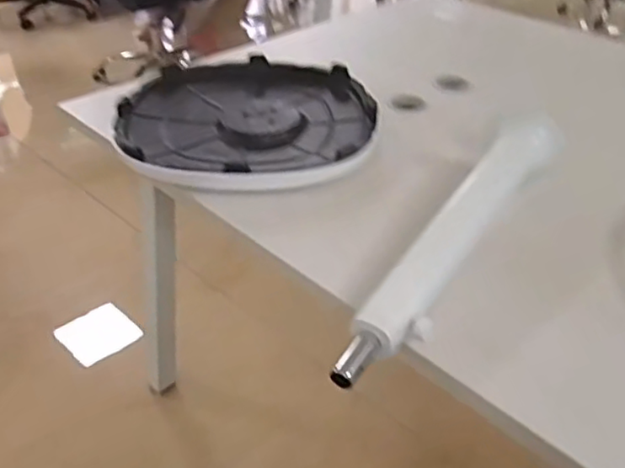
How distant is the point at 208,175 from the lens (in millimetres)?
844

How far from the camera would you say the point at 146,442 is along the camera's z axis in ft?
5.009

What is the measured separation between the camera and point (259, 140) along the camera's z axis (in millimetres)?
986

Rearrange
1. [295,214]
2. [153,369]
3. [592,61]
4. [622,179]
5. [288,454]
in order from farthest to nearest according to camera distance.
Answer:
[153,369] → [288,454] → [592,61] → [622,179] → [295,214]

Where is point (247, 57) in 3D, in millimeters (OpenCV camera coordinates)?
(-122, -329, 1204)

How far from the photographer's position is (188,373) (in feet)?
5.073

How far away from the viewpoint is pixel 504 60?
1.280 metres

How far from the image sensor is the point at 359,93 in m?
1.077

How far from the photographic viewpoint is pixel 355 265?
77.6 centimetres

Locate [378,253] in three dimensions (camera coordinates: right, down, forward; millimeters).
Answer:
(82, 25, 801)

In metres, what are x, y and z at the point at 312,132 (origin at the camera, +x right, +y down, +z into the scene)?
(0.001, -0.159, 1.012)

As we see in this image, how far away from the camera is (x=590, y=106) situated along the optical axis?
119.8cm

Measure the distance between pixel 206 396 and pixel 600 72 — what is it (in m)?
1.133

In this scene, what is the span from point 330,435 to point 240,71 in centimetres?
85.5

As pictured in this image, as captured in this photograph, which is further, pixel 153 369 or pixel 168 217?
pixel 153 369

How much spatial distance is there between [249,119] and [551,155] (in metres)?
0.463

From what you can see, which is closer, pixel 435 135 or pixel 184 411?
pixel 435 135

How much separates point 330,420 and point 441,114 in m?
0.781

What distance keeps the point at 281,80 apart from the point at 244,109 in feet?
0.395

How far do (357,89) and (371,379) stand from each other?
0.727 metres

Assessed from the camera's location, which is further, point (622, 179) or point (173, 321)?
point (173, 321)

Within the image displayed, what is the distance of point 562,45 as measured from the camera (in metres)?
1.317

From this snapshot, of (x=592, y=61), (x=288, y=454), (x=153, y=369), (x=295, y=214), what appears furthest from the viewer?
(x=153, y=369)
